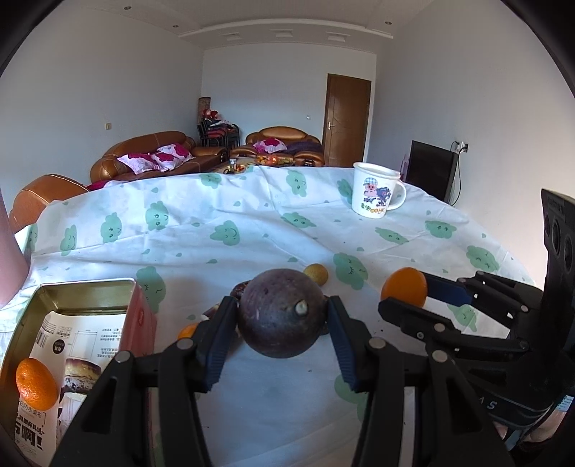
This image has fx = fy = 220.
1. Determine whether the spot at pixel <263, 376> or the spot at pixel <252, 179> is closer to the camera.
spot at pixel <263, 376>
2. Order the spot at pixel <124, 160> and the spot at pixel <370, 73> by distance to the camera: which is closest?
spot at pixel <124, 160>
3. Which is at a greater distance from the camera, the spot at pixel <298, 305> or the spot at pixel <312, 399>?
spot at pixel <312, 399>
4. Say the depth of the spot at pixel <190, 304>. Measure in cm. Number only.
20.1
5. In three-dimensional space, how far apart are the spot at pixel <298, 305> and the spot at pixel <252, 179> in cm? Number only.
35.3
